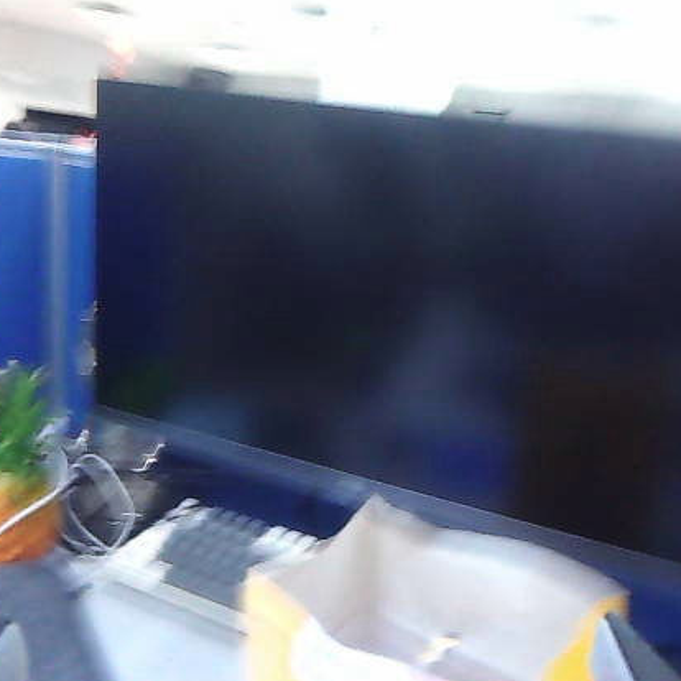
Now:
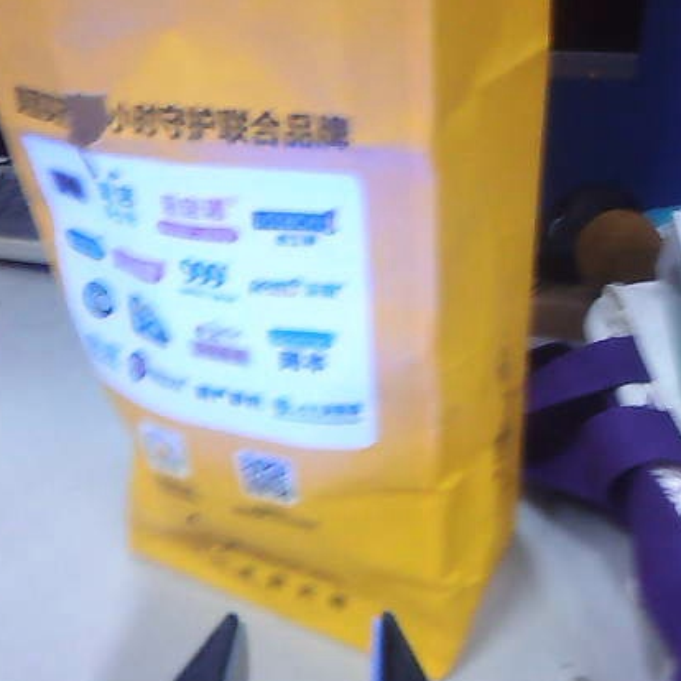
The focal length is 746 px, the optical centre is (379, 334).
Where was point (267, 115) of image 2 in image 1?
out of view
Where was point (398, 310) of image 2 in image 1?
out of view
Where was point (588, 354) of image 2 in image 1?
out of view
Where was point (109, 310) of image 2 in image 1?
out of view
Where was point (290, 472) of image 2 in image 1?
out of view
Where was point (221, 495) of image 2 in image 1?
out of view
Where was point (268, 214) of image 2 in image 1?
out of view
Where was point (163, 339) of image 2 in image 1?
out of view
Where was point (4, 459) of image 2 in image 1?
out of view
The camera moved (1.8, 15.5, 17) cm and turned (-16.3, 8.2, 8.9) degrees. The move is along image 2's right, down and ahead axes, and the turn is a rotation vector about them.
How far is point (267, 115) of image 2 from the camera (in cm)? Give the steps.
Match in image 1: out of view, so can't triangulate
Depth by eye ≈ 18.0 cm
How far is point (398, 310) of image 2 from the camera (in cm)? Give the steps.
Match in image 1: out of view, so can't triangulate
Depth by eye ≈ 19.9 cm
